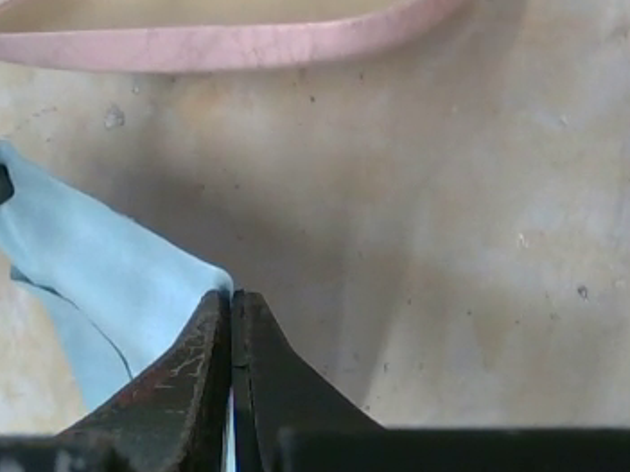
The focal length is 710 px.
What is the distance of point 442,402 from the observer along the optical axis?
18.6 centimetres

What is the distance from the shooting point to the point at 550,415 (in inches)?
6.81

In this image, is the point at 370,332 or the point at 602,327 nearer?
the point at 602,327

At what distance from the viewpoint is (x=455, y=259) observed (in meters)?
0.185

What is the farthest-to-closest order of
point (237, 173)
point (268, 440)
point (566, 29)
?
1. point (237, 173)
2. point (566, 29)
3. point (268, 440)

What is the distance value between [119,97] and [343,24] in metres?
0.128

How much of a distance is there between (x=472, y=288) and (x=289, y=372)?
3.69 inches

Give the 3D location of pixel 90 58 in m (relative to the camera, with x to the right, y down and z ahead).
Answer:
(-0.061, -0.048, 0.184)

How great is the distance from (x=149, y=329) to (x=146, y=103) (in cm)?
9.8

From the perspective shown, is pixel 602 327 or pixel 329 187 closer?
pixel 602 327

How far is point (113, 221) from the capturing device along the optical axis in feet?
0.581

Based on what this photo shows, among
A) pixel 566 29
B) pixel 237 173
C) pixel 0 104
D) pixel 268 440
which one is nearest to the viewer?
pixel 268 440

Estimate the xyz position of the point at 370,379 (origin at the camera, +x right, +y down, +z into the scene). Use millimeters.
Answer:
(15, 39, 196)

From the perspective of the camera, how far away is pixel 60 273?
0.642ft

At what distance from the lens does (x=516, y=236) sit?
17.8 cm

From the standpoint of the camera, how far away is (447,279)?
18.6cm

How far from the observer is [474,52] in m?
0.183

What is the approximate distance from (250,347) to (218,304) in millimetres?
26

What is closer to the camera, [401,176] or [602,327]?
[602,327]

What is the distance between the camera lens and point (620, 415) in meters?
0.166

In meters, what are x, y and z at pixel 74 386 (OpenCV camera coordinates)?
(-0.088, 0.055, 0.253)

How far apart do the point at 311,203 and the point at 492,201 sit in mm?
52

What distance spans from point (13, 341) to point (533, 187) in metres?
0.204
